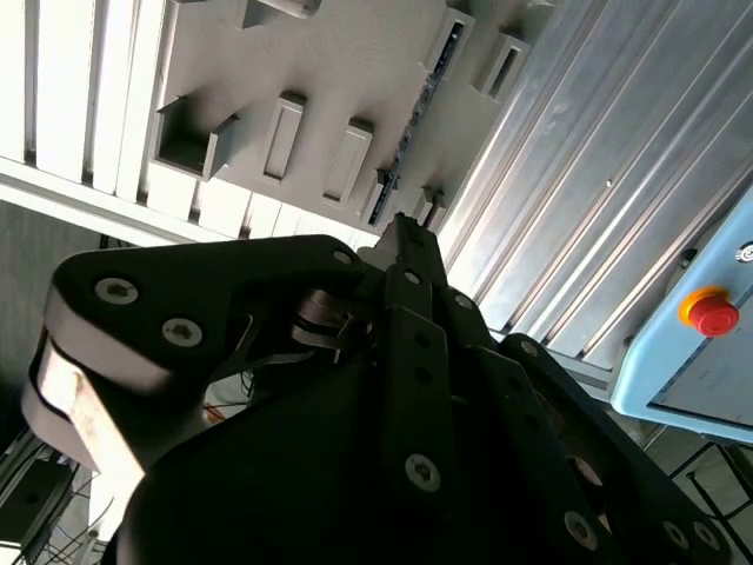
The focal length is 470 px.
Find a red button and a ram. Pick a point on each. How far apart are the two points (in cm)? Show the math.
Red button: pixel (712, 311), depth ≈ 32.8 cm
Ram: pixel (412, 131), depth ≈ 30.5 cm
Difference in the image plane ≈ 24.7 cm
Depth difference = 32.8 - 30.5 = 2.3 cm
Straight-line distance = sqrt(difference in the image plane^2 + depth difference^2) = sqrt(24.7^2 + 2.3^2) = 24.8 cm
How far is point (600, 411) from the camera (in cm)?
11.3
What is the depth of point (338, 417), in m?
0.078
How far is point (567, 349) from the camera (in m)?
0.425
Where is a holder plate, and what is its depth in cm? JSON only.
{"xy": [342, 71], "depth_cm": 29.3}
